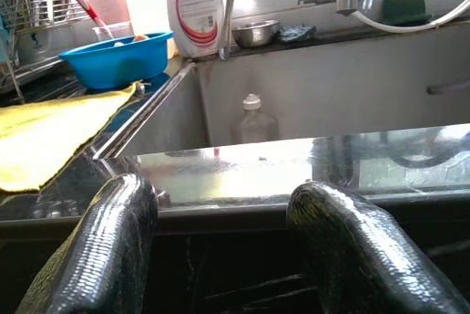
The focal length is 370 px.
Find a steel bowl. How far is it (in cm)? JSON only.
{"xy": [251, 35], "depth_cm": 63.2}
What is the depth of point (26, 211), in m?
0.225
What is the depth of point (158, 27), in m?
0.664
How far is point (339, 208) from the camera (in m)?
0.077
